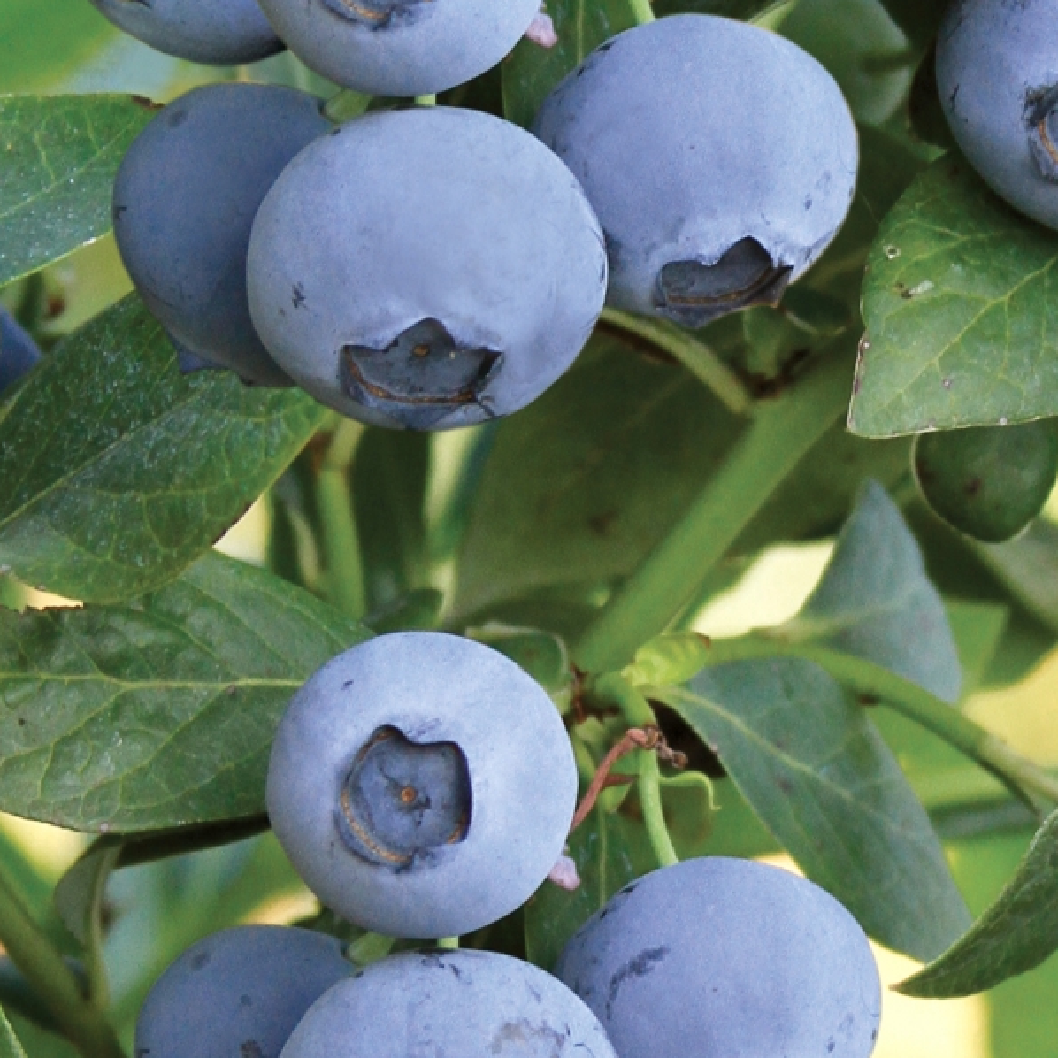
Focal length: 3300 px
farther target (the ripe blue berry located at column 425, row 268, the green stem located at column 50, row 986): the green stem
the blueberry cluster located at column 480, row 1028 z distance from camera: 15cm
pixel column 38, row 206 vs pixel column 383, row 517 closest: pixel column 38, row 206
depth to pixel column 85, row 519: 16cm
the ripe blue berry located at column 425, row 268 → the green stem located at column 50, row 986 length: 6cm
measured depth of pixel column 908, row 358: 16cm
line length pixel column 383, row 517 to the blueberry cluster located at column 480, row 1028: 8cm
